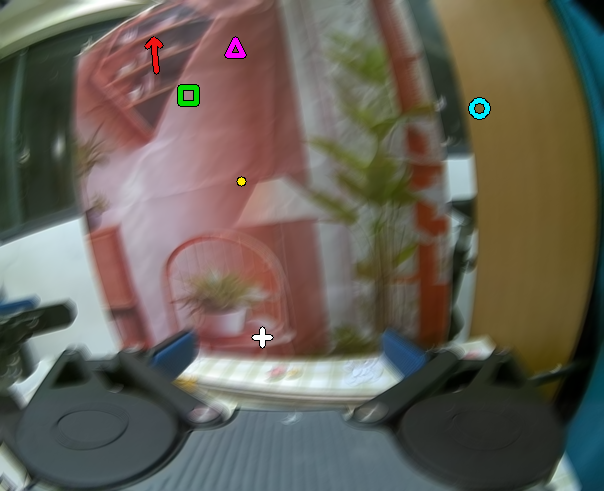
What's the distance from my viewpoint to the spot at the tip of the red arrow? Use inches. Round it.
25 inches
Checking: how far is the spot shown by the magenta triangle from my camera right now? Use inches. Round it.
25 inches
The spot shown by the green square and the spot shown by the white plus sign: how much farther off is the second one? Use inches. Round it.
7 inches
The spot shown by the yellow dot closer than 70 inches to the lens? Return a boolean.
true
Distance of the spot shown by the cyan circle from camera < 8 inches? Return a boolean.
false
